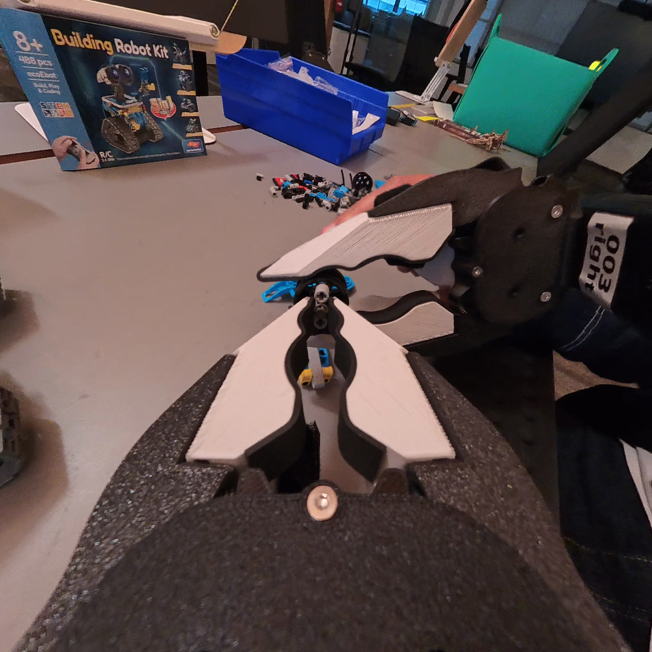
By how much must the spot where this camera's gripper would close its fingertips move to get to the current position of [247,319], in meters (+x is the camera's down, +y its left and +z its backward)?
(0.008, 0.069, -0.086)

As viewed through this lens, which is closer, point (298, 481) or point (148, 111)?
point (298, 481)

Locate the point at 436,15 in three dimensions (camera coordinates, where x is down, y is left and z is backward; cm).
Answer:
(-552.8, -197.0, -487.4)

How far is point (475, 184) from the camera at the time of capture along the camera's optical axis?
0.13m

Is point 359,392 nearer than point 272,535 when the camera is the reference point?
No

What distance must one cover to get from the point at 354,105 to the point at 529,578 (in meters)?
0.78

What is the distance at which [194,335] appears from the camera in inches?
8.52

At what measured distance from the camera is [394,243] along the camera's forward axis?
0.14 meters

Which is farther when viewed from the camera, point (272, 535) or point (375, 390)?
point (375, 390)

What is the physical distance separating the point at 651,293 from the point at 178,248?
0.33 m

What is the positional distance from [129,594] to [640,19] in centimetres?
693.6

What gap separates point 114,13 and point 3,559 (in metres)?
0.46

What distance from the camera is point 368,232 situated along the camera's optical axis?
0.436 ft

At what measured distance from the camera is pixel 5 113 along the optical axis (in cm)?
37.0

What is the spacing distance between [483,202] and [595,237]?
0.168 feet

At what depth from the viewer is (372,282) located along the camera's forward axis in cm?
31.3

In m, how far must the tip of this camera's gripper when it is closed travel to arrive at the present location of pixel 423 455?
0.10

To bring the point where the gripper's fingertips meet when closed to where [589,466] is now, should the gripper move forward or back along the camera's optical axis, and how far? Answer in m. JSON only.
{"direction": "forward", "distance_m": 0.145}

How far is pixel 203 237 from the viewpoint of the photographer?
0.30 metres

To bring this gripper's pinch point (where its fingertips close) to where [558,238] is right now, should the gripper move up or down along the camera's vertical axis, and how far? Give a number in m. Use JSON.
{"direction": "up", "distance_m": 0.029}

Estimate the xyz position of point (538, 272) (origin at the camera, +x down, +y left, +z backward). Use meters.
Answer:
(-0.028, -0.111, -0.143)

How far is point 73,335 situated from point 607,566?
1.514 ft

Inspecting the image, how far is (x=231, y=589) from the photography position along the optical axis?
4.1 cm

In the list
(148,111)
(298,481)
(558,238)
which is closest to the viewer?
(558,238)

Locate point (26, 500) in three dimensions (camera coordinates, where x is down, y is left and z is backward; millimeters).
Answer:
(86, 148, -135)

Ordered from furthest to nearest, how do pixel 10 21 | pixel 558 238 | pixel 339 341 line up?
pixel 10 21
pixel 558 238
pixel 339 341

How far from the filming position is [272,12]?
0.41 metres
